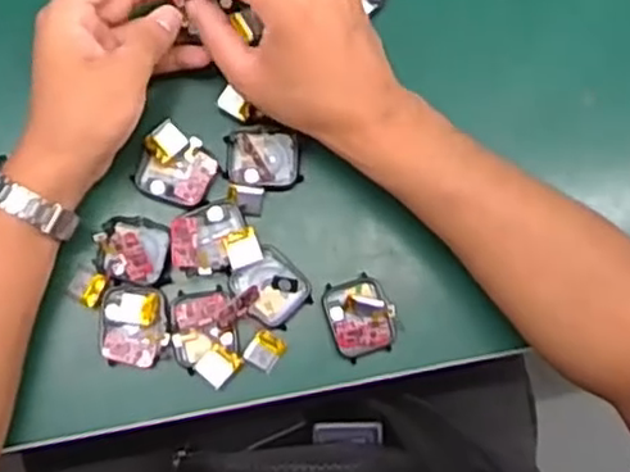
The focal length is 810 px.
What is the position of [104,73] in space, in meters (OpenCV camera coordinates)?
(-0.112, -0.086, 0.431)

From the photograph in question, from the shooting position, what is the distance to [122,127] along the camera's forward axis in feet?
1.445

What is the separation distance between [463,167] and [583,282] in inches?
3.48

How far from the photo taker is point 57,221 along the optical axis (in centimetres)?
43.9

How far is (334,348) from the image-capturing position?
0.481 meters

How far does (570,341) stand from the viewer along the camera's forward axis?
43.2 centimetres

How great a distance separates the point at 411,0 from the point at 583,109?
13.3 centimetres

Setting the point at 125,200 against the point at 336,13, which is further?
the point at 125,200

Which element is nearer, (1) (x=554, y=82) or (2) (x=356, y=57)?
(2) (x=356, y=57)

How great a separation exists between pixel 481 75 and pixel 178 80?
19.1 centimetres

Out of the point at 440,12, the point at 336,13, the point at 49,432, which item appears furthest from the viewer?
the point at 440,12

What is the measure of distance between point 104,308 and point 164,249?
48mm

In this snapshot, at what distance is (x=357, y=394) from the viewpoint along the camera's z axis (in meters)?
0.607

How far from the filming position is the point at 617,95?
0.530 metres

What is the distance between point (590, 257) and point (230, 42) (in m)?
0.227

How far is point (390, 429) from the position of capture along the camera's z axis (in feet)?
1.963

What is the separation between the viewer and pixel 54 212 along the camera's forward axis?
1.425 ft

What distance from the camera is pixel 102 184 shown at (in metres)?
0.478

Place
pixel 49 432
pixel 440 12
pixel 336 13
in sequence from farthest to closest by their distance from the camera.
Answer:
pixel 440 12 > pixel 49 432 > pixel 336 13

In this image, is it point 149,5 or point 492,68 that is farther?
point 492,68

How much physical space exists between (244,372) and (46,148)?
168mm

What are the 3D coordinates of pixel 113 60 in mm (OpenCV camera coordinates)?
(-108, -94, 433)

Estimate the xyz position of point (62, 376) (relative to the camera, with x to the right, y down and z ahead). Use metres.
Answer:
(-0.146, 0.081, 0.470)
